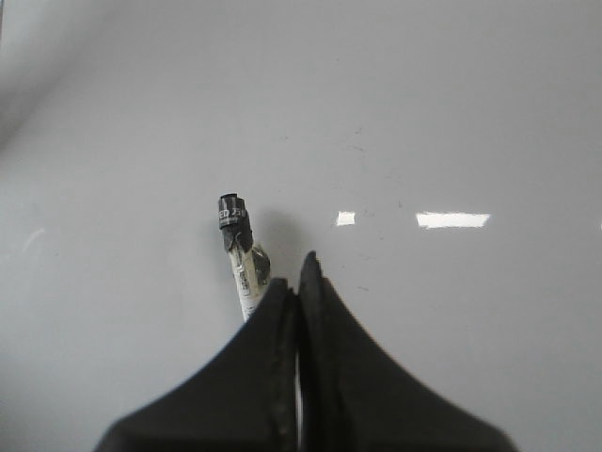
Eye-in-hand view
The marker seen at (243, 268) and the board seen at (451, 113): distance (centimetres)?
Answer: Around 20.3 centimetres
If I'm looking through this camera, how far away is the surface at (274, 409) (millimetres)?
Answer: Around 65 millimetres
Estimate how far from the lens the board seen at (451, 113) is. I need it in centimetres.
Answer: Around 36.7 centimetres
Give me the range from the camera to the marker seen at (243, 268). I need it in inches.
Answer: Around 12.9 inches
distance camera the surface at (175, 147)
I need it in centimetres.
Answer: Around 36.8 centimetres
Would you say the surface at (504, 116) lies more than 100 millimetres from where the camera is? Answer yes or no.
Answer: Yes
